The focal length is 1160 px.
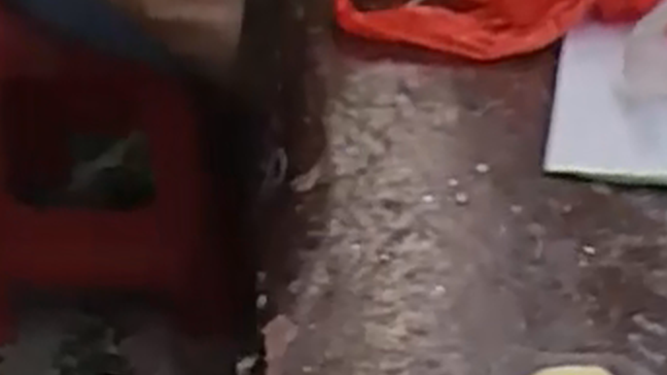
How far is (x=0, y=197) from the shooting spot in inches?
61.05

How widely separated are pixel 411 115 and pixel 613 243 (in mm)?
159

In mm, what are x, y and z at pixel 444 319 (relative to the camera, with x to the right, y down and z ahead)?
(53, 63, 552)

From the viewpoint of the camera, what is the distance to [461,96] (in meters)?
0.711

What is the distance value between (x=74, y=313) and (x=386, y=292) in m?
1.085

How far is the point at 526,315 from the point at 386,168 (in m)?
0.137

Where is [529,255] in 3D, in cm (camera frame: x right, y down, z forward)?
(10.0, 3.5, 59.2)

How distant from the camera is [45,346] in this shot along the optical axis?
156.8cm

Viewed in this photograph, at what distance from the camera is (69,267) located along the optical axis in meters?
1.555

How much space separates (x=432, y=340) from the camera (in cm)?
53.9

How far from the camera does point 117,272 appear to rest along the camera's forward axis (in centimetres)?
152.0

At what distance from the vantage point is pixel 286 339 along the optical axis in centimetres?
53.8

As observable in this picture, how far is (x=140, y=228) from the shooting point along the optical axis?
153.1 cm

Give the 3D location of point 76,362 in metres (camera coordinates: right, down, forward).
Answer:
(-0.344, 0.235, 1.547)

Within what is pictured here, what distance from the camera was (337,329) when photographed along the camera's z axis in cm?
54.8

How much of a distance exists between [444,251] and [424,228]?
0.86 inches

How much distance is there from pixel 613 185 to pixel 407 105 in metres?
0.140
